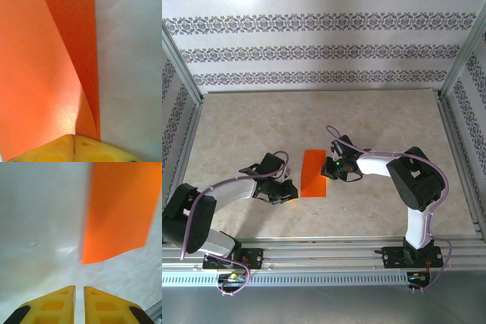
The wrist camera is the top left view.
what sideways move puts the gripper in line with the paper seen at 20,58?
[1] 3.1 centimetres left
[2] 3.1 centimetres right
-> 1
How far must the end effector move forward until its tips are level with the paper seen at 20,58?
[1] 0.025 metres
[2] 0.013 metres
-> 1
